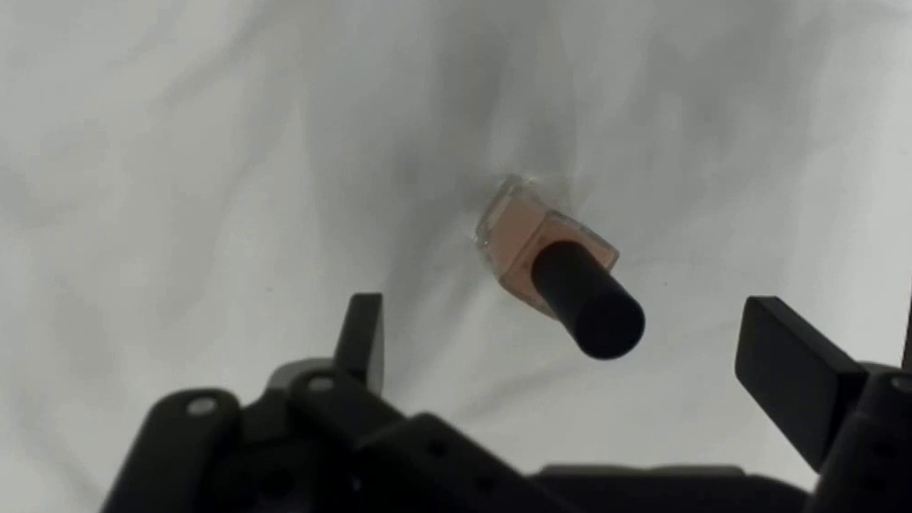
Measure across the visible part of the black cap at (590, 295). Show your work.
Actual span ≈ 1.7 cm
Endpoints: (561, 323), (611, 276)
Span in pixels = sqrt((611 - 561)^2 + (323 - 276)^2) = 69 px
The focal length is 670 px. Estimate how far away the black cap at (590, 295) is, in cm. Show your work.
Depth = focal length * actual span / span in pixels = 670 * 1.7 / 69 = 16.5 cm
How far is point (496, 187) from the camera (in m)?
0.224
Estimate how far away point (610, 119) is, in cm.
22.2
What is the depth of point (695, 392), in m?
0.262
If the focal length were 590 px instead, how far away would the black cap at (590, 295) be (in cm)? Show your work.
Depth = focal length * actual span / span in pixels = 590 * 1.7 / 69 = 14.5 cm
